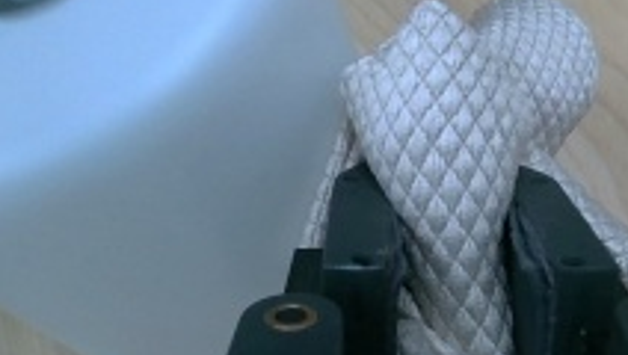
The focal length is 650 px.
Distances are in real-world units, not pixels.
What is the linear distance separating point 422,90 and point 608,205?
0.381 ft

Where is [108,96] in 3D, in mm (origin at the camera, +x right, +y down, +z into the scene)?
(-24, -10, 81)

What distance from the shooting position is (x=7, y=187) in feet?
0.264

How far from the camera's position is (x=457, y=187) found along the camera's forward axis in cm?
8.4

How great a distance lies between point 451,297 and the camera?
0.082 meters

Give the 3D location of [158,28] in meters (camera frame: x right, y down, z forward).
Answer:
(-0.019, -0.019, 0.084)

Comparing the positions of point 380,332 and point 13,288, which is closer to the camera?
point 380,332

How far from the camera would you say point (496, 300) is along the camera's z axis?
3.23 inches

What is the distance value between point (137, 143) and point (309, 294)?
0.096ft

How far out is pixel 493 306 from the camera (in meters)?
0.082

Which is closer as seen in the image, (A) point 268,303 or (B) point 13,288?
(A) point 268,303

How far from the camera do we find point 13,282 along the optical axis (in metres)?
0.096

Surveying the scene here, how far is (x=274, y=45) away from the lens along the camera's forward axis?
0.092 metres

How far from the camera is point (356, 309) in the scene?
7.3 centimetres

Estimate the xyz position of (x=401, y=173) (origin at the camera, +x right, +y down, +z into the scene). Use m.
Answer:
(0.012, -0.001, 0.086)

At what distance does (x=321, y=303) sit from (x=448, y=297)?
20 mm

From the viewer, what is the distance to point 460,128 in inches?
3.36

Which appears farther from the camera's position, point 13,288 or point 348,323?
point 13,288

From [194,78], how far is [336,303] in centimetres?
3.3
